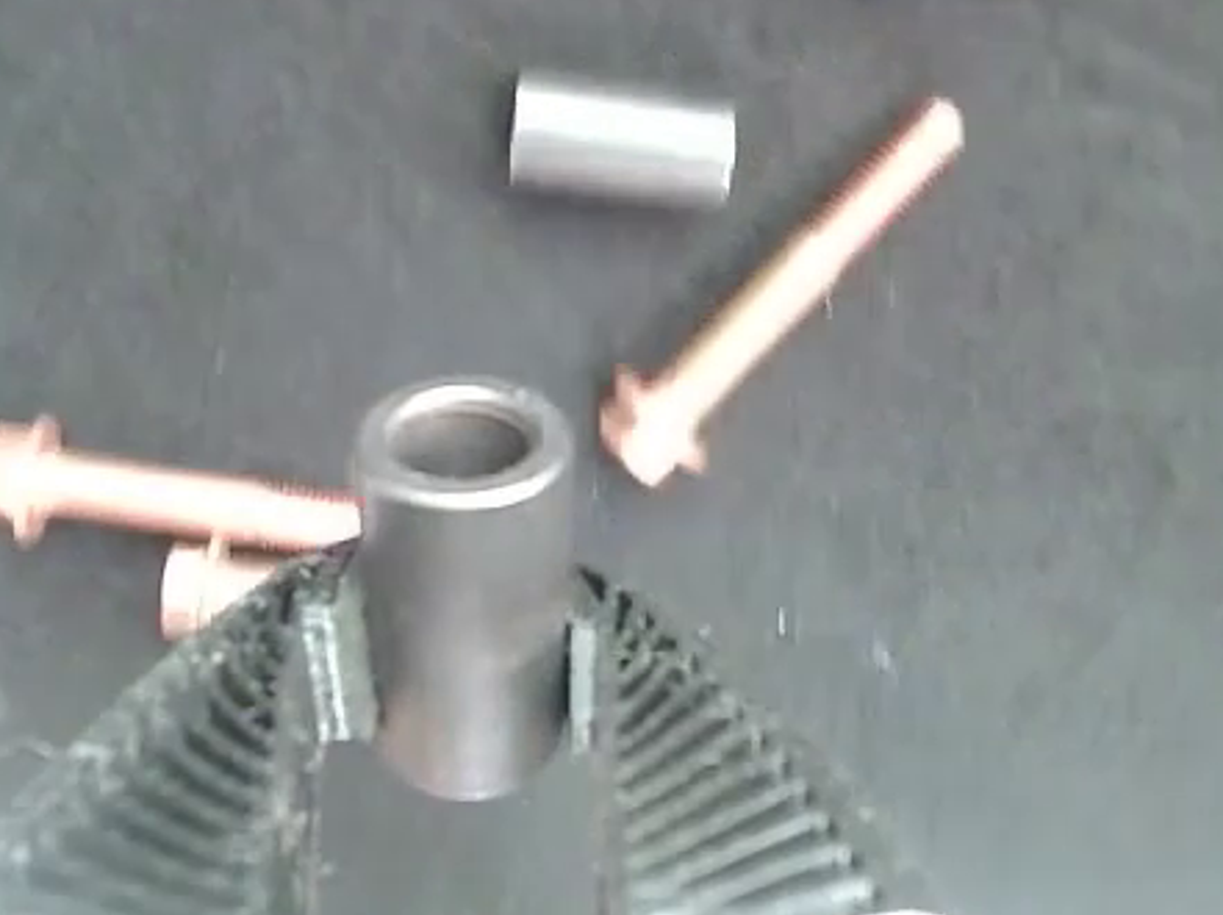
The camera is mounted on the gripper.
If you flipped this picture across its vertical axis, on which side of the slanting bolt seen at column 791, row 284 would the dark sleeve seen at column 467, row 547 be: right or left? Right.
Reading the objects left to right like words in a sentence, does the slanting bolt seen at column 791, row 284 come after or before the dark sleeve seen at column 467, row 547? After.
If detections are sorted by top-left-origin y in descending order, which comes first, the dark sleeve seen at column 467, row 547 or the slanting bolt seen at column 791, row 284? The dark sleeve.
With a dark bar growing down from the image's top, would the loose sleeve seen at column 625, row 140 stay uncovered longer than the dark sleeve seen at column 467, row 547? No.
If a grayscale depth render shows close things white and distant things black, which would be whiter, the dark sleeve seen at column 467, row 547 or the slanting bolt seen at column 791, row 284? The dark sleeve.
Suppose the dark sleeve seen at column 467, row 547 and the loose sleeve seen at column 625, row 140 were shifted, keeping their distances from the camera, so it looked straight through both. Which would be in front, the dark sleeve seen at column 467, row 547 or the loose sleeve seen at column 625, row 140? The dark sleeve.
